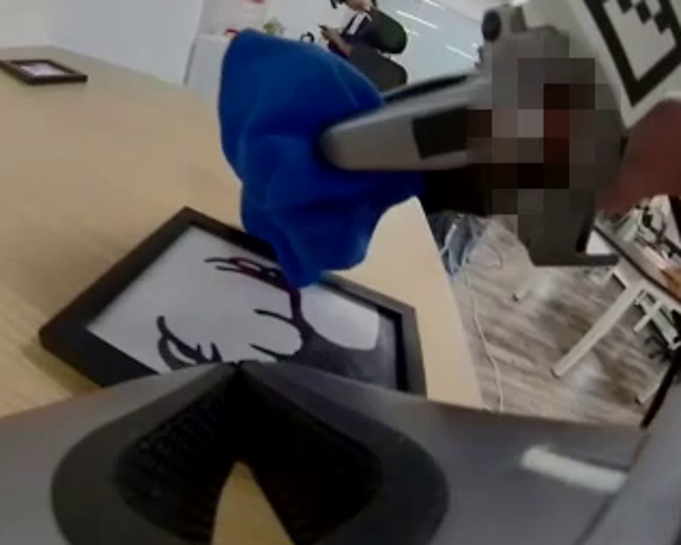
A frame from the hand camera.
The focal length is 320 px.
**Question:** Under 400 millimetres from the camera, the surface at (x=99, y=204)?
**Answer:** yes

**Question:** Tell me whether the surface at (x=112, y=101) is closer to the camera than the surface at (x=117, y=52).
**Answer:** yes

**Question:** The surface at (x=407, y=61) — depth? Roughly is fine. Say it as you would aloud.
**Answer:** four thousand three hundred sixty millimetres

**Question:** which is nearer, the surface at (x=417, y=37) or the surface at (x=54, y=153)
**Answer:** the surface at (x=54, y=153)

**Question:** How far does the surface at (x=78, y=385) lie from the point of view of this shot? Roughly is fine. Say it as you would aloud.
**Answer:** one hundred thirteen millimetres

